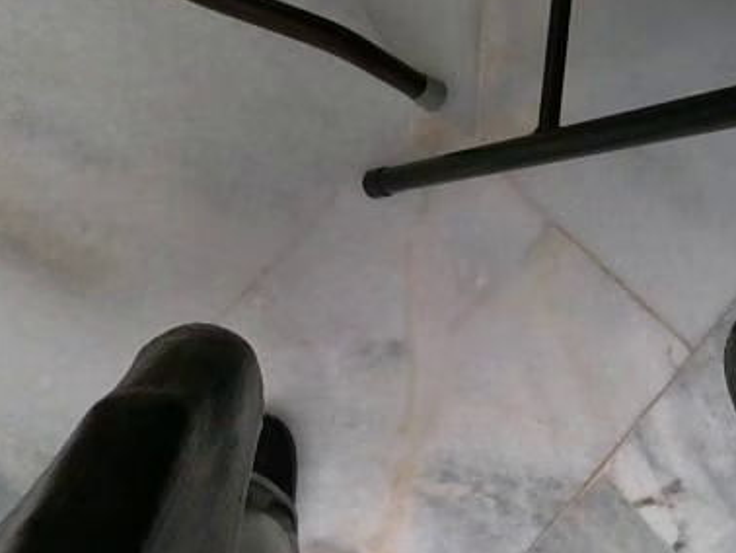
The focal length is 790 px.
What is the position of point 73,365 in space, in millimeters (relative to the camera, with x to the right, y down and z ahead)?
(-231, 70, 623)

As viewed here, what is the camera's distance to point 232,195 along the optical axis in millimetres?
638

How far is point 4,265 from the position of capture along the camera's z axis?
62.3 centimetres

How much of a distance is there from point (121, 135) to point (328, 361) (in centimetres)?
24.1

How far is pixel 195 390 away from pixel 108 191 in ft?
1.927

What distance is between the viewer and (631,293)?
2.195 ft

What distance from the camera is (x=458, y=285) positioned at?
2.144 ft

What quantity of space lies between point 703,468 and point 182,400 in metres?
0.679

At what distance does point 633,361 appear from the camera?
2.177 ft

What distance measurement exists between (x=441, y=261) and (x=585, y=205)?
13.5 cm

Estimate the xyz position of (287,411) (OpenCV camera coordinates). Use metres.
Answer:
(-0.065, 0.108, 0.631)

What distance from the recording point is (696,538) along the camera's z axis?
65.5 centimetres

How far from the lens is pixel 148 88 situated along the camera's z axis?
63.6 centimetres

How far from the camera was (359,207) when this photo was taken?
25.63 inches

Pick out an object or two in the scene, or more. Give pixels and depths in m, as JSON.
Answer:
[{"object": "tiled floor", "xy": [28, 168], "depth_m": 0.627}]
